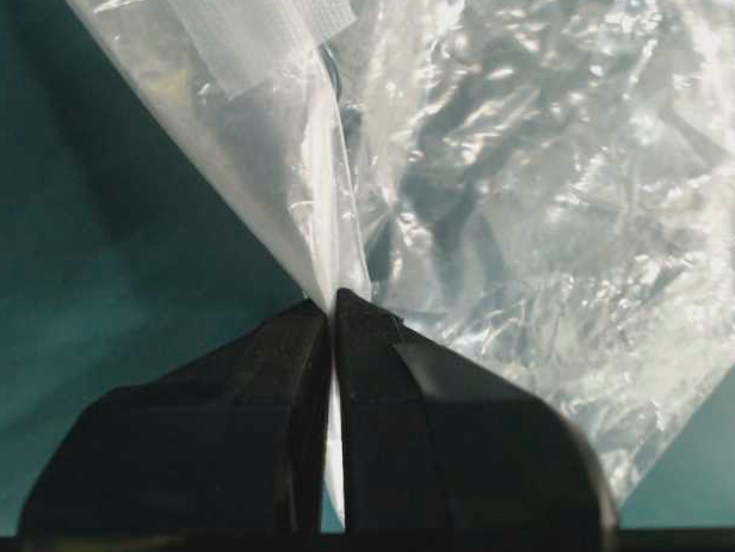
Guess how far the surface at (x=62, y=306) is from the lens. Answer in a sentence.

From the lens, the surface at (x=62, y=306) is about 12.5 centimeters away.

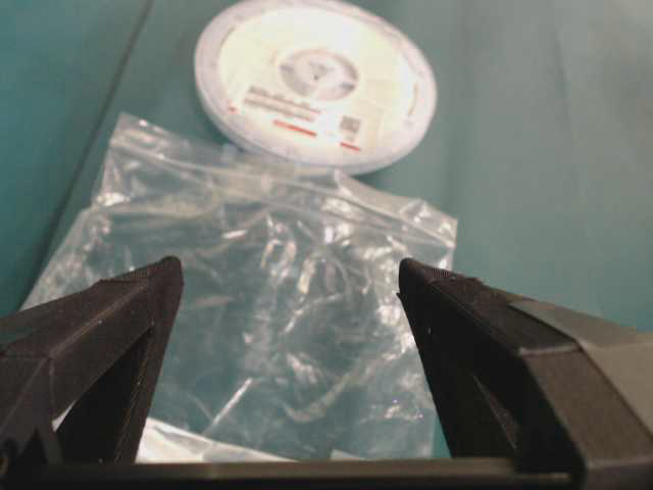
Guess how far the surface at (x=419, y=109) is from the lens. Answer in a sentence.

From the lens, the surface at (x=419, y=109) is about 44.6 centimeters away.

